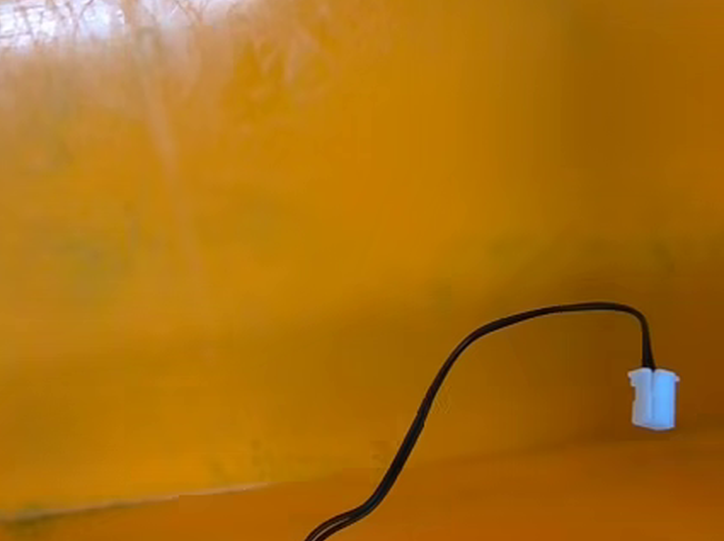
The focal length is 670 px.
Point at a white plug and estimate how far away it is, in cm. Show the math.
Position in the image: (653, 397)
Edges: (632, 399), (677, 399)
Size in pixels = 677 - 632 = 45 px
True size ≈ 1.3 cm
Distance = focal length * true size / size in pixels = 670 * 1.3 / 45 = 19.4 cm
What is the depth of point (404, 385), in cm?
19.8
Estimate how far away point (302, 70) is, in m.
0.169
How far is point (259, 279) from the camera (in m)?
0.188
